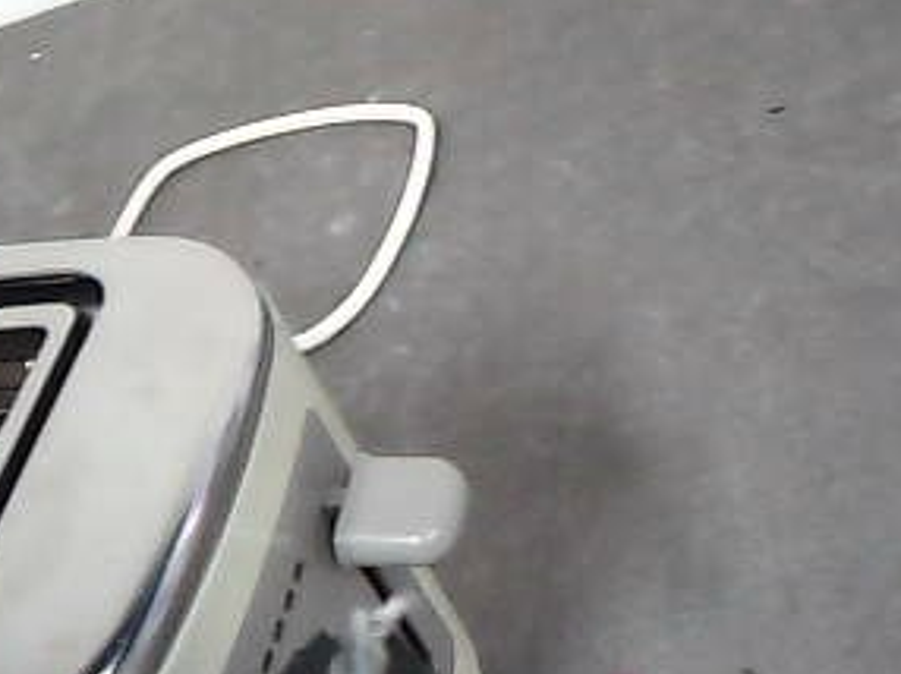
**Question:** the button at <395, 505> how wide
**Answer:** 1.2 in

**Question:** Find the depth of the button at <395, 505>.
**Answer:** 12.7 in

